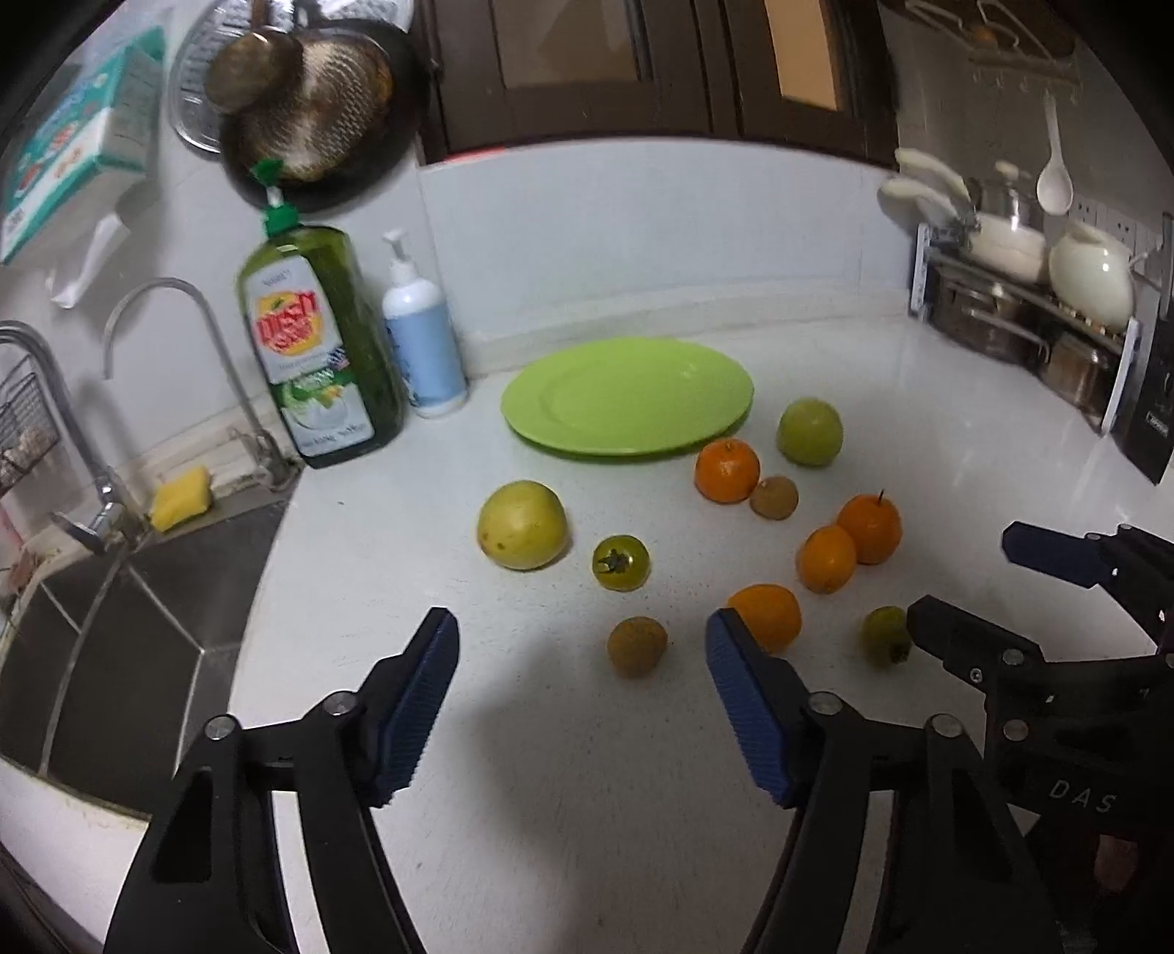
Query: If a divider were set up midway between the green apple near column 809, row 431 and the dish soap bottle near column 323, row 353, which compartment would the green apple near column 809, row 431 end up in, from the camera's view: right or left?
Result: Right.
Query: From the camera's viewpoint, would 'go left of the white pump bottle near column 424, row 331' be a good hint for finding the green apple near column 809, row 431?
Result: No.
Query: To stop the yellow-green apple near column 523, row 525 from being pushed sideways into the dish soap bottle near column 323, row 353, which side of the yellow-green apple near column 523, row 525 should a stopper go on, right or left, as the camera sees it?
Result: Left.
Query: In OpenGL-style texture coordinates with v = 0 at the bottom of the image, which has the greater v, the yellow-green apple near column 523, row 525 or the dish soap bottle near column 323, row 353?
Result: The dish soap bottle.
